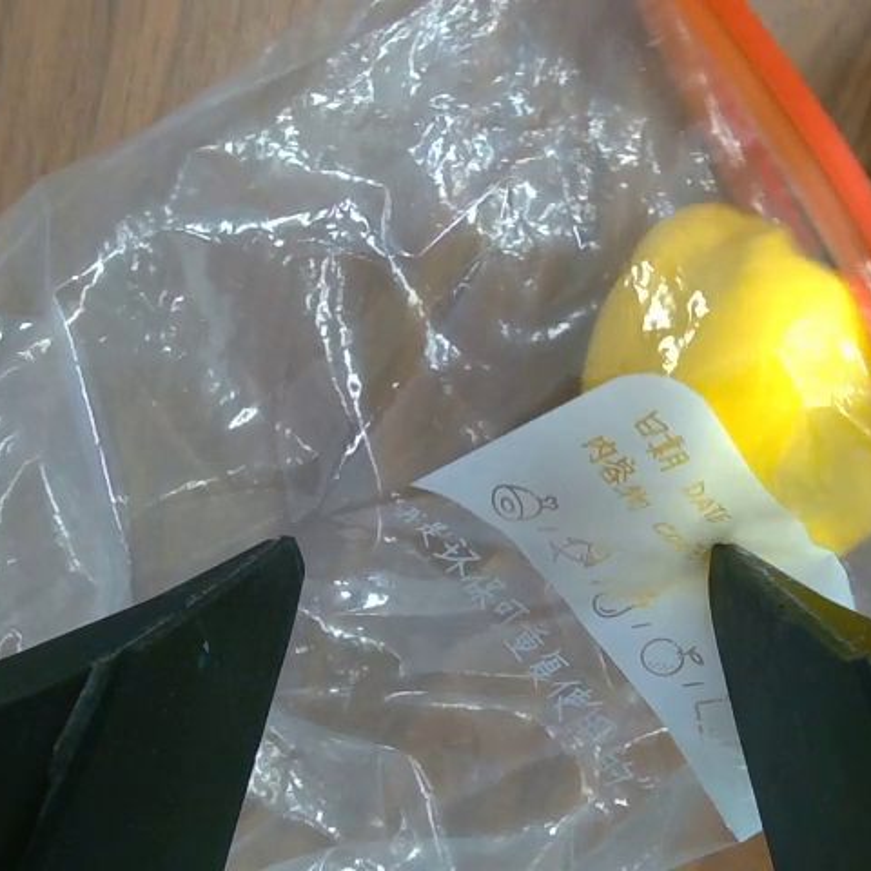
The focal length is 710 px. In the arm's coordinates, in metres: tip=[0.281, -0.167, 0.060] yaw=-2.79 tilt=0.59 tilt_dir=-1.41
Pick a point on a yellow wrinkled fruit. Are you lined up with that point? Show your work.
Yellow wrinkled fruit: at (717, 307)
Spot straight below the gripper: (488, 487)
Error right in the image ~ 0.046 m
Error up in the image ~ 0.051 m
Image right, in the arm's axes = (cos(yaw), sin(yaw)) = (cos(-2.79), sin(-2.79)) = (-0.939, -0.344)
Image up, in the arm's axes = (-sin(yaw), cos(yaw)) = (0.344, -0.939)
Move = error right * image right + error up * image up = 0.046 * (-0.939, -0.344) + 0.051 * (0.344, -0.939) = (-0.026, -0.064) m
Target = tip + move = (0.281, -0.167) + (-0.026, -0.064) = (0.255, -0.231) m
Length of the move = sqrt((-0.026)**2 + (-0.064)**2) = 0.069 m
Lined up (within 0.02 m)? 0.069 >= 0.02, so no
